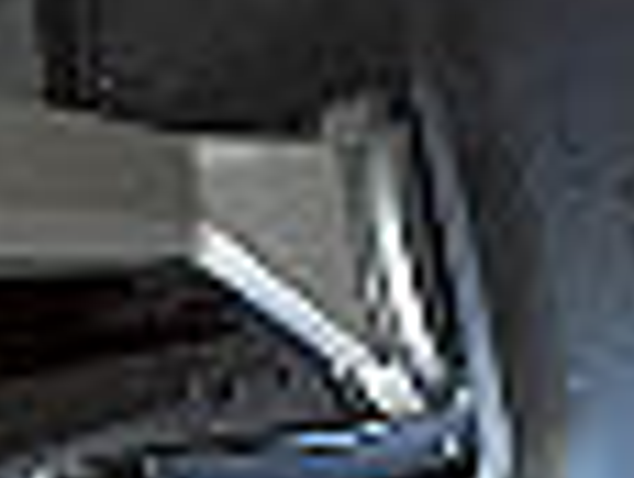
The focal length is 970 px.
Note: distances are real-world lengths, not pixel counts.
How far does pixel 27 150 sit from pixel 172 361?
0.072 m

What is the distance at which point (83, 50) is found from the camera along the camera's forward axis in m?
0.517

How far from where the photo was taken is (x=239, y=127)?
0.479 meters

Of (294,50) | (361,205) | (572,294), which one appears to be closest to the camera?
(361,205)

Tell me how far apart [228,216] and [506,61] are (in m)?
0.190

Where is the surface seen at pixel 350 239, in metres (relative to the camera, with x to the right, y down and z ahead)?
(0.011, 0.000, 0.320)

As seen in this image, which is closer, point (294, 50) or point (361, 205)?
point (361, 205)

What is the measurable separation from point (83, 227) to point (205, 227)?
0.053 m

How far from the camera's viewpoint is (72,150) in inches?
8.34

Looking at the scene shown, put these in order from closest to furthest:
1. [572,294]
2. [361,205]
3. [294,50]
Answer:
[361,205] → [572,294] → [294,50]

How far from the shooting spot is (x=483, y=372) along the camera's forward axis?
373 mm

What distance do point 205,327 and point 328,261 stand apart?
0.048 m

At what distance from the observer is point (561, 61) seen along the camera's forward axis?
40.5 centimetres

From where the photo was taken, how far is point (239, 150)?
28.2 centimetres

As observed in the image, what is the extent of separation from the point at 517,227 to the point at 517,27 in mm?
84

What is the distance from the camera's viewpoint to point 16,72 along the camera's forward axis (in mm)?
502

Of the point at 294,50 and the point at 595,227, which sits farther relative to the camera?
the point at 294,50

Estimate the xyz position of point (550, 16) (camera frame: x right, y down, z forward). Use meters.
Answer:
(0.097, -0.091, 0.409)

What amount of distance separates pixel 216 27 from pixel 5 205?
32.4cm

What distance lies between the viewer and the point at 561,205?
0.397 m

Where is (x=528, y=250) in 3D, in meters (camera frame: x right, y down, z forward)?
(0.087, 0.005, 0.399)

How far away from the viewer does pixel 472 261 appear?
1.231 feet

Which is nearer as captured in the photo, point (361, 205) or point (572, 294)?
point (361, 205)
